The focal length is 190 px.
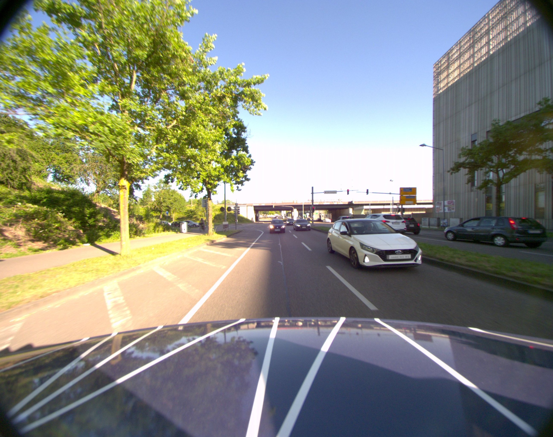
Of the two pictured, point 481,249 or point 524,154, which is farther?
point 524,154

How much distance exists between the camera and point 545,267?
5.73 meters

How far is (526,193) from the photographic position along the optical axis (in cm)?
2081

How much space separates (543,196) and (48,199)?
42.3 metres

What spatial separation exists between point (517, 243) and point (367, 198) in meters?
63.8

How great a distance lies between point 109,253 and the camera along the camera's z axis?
9.40m

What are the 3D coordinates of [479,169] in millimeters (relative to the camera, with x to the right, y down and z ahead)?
(22222, -5654, 21349)

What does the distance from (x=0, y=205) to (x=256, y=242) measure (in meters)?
13.5

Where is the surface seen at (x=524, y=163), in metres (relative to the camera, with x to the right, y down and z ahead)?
(21.65, -4.95, 17.00)

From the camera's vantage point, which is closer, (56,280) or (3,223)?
(56,280)

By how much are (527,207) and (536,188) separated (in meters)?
2.05

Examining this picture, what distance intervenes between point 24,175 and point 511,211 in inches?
1742

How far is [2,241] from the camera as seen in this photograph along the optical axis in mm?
8883

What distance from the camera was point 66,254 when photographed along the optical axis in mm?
9139

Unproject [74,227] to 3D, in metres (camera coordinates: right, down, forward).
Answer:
(-13.38, 0.42, 12.82)

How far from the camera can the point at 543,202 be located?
765 inches

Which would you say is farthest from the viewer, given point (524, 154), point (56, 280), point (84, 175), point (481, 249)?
point (84, 175)

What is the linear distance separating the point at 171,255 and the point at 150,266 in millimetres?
1948

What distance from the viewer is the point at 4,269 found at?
6.43 metres

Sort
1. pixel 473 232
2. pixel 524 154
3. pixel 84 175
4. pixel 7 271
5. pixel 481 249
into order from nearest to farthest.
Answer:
pixel 7 271 → pixel 481 249 → pixel 473 232 → pixel 524 154 → pixel 84 175

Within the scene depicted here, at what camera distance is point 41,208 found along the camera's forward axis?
11.6 meters

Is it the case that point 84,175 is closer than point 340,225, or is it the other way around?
point 340,225

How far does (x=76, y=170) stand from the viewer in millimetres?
19223
